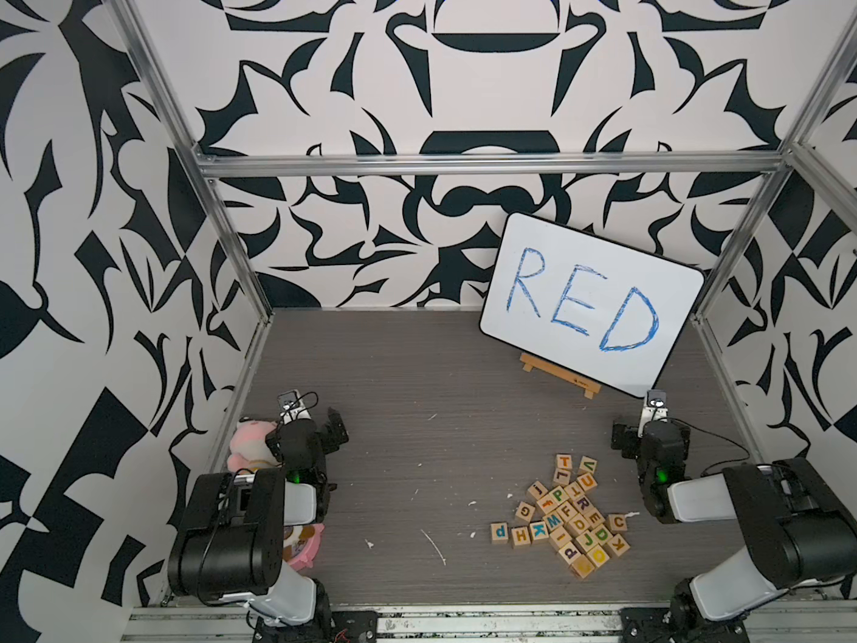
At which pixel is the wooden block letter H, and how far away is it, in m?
(520, 535), 0.835 m
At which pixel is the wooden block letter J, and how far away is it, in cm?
(588, 540), 83.2 cm
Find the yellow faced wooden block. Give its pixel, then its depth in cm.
(581, 567), 80.3 cm
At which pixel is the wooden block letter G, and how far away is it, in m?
(524, 513), 0.859 m
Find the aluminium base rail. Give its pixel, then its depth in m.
(399, 635), 0.768 m
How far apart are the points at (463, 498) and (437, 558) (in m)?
0.123
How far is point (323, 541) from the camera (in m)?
0.853
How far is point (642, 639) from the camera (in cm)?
75.0
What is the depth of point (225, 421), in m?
1.076
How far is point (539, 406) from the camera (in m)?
1.047
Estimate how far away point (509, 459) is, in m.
0.964
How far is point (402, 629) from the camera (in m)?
0.767
